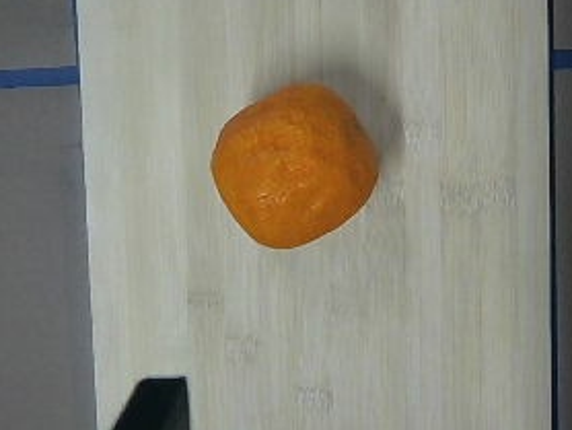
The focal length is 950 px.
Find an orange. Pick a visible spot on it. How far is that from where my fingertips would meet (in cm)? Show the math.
Where the fingertips would meet: at (468, 420), depth ~ 16.0 cm
Orange: at (297, 167), depth ~ 42.3 cm
Forward = object depth - fingertip depth = 42.3 - 16.0 = 26.3 cm
Right of the fingertips ~ -5.5 cm
Down from the fingertips ~ -1.8 cm
Straight-line distance = sqrt(forward**2 + right**2 + down**2) = sqrt(26.3**2 + (-5.5)**2 + (-1.8)**2) = 26.9 cm
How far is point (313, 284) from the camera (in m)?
0.499
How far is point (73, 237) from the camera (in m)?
0.519
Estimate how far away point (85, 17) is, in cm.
49.9
